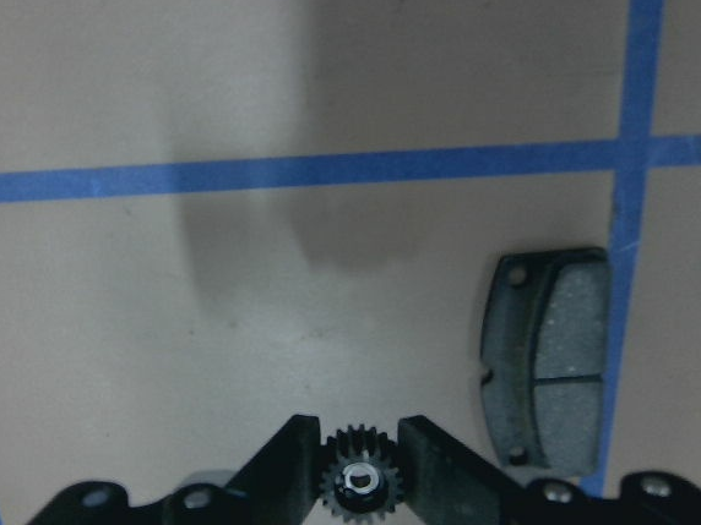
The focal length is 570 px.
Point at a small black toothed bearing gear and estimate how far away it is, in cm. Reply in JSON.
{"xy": [362, 482], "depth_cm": 13.8}
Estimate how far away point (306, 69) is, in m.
0.17
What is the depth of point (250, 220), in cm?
18.5
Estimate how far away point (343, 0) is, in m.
0.16
